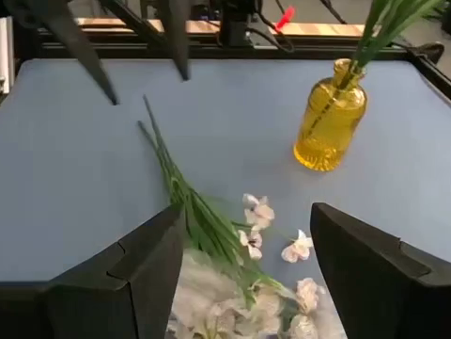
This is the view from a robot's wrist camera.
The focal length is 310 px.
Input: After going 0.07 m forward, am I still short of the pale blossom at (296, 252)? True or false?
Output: true
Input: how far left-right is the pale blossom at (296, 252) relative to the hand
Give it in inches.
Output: right: 2.3 in
